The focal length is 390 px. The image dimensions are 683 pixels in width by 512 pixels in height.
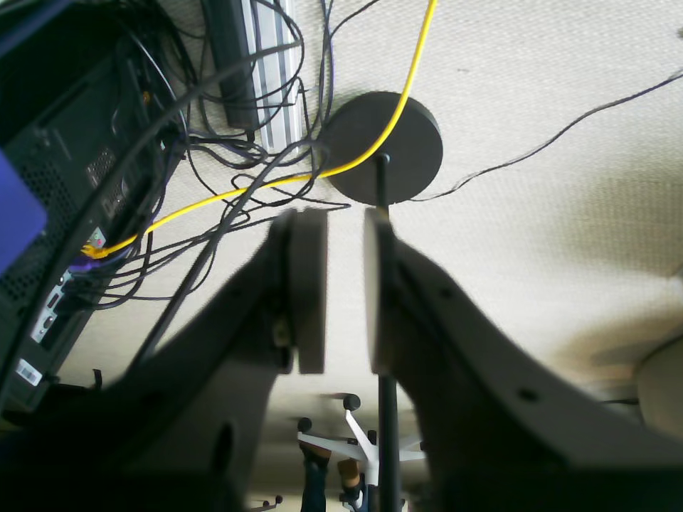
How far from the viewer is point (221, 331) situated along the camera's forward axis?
0.074 meters

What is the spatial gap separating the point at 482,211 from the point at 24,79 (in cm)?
77.8

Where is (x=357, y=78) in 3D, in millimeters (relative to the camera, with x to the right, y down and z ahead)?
(27, -293, 643)

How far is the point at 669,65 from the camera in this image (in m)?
0.587

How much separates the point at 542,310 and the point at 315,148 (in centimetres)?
81.1

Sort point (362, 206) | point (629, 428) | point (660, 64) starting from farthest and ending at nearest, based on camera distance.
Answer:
point (362, 206), point (660, 64), point (629, 428)

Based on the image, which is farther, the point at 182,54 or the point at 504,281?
the point at 504,281

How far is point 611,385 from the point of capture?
1446mm

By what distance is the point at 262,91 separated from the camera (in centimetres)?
61.6

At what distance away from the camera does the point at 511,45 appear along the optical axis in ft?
1.925

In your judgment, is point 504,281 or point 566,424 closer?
point 566,424

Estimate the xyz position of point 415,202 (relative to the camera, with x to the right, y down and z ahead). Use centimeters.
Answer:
(16.0, -11.6, 83.7)

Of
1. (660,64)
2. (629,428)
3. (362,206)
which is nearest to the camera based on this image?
(629,428)

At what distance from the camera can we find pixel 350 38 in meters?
0.595

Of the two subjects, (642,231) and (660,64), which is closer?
(660,64)

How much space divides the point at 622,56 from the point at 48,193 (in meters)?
0.793

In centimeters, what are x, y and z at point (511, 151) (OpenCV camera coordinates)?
(31.7, -19.5, 72.4)

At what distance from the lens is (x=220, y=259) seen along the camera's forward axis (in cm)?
101.6

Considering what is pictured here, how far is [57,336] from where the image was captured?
464mm

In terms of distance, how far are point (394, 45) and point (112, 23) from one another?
395 millimetres

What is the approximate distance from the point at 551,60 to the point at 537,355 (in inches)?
39.88

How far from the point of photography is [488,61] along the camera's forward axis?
0.605 meters

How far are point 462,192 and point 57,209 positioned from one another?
683mm
